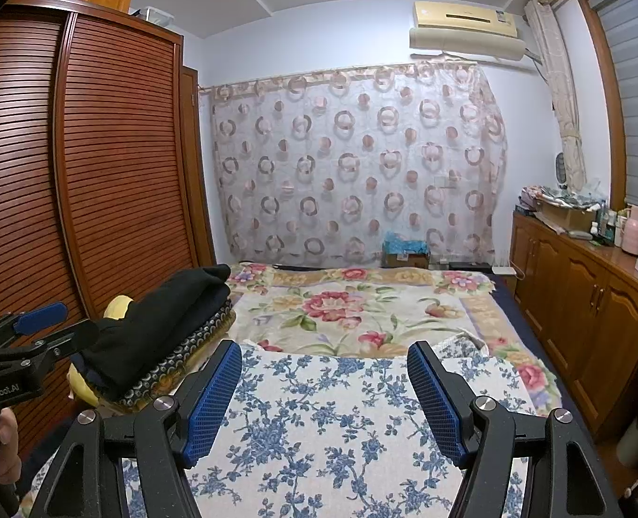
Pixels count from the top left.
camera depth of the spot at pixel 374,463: 0.25m
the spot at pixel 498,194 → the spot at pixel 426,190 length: 0.52m
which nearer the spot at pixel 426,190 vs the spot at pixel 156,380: the spot at pixel 156,380
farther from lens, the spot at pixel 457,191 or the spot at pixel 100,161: the spot at pixel 457,191
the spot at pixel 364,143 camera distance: 1.88m
